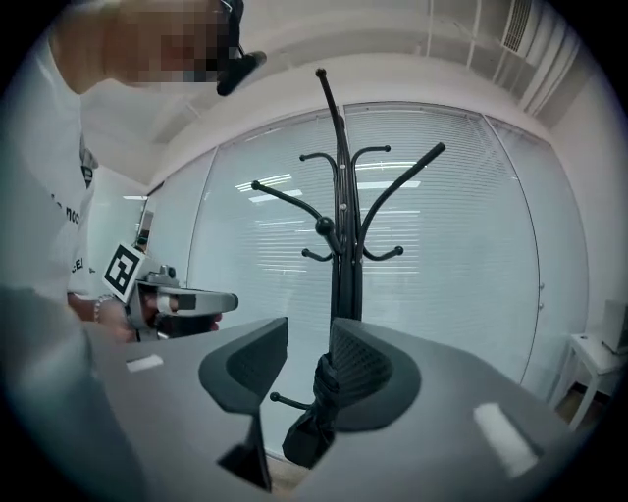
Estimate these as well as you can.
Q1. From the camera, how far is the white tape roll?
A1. I can't answer that: there isn't a white tape roll in the photo.

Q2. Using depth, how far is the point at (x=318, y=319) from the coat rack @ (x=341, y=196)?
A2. 58 cm

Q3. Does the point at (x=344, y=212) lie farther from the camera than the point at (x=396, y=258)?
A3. No

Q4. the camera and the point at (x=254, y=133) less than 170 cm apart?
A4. Yes

